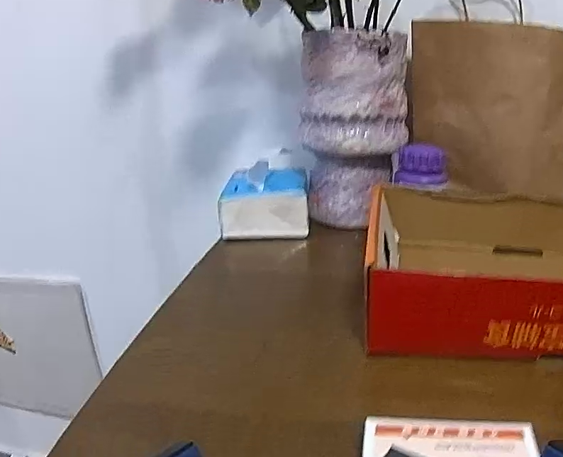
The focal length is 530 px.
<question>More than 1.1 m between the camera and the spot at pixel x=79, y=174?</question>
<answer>No</answer>
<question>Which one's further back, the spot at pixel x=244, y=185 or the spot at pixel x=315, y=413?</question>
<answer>The spot at pixel x=244, y=185</answer>
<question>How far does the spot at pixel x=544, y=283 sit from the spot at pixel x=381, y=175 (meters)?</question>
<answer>0.315 m</answer>
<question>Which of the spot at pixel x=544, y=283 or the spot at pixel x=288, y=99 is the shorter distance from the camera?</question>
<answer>The spot at pixel x=544, y=283</answer>
